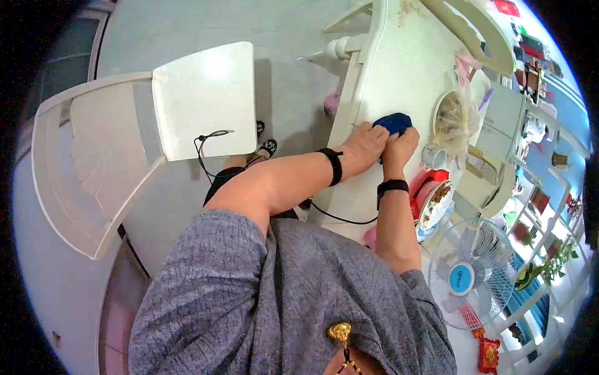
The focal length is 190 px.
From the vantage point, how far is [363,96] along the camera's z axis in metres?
0.381

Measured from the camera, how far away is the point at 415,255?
31.8 cm

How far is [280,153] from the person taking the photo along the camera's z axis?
1.128m

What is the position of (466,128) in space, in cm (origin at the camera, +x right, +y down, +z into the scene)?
(45.9, -20.7, 37.1)

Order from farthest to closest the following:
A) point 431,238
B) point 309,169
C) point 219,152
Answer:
1. point 431,238
2. point 219,152
3. point 309,169

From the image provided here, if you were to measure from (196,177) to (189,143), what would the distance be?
2.095ft

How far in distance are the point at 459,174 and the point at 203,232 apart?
921mm

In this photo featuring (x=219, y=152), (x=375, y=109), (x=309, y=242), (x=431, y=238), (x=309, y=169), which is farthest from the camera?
(x=431, y=238)

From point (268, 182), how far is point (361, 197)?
369 millimetres

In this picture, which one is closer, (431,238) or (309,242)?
(309,242)

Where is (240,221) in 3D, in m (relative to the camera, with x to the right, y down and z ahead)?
(-0.066, 0.020, 0.186)

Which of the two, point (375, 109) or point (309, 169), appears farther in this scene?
point (375, 109)

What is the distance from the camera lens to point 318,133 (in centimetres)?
114.3

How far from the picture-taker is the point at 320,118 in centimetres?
111.5

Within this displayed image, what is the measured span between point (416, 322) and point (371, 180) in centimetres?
43.0

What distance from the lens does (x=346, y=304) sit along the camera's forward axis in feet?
0.542

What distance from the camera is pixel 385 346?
0.146 m

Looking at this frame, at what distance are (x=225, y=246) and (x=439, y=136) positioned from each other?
580mm

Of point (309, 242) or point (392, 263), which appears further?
point (392, 263)

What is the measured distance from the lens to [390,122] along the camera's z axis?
420 millimetres

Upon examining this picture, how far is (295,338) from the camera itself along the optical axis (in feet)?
0.400

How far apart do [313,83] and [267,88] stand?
0.278 meters

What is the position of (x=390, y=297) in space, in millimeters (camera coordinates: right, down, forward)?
(109, 124, 207)
